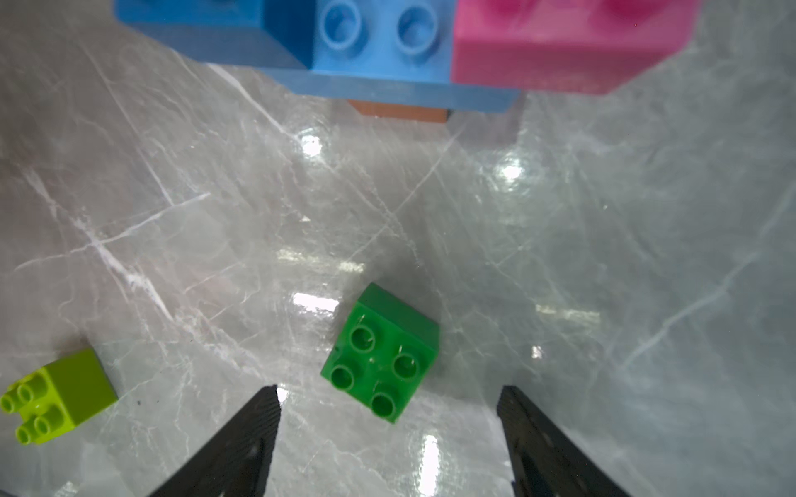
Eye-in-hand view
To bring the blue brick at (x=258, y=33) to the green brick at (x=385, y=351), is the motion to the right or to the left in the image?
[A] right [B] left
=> A
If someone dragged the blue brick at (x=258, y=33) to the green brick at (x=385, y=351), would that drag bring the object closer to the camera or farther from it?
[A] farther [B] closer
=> A
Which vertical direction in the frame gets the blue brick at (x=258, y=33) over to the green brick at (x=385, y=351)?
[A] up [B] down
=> B
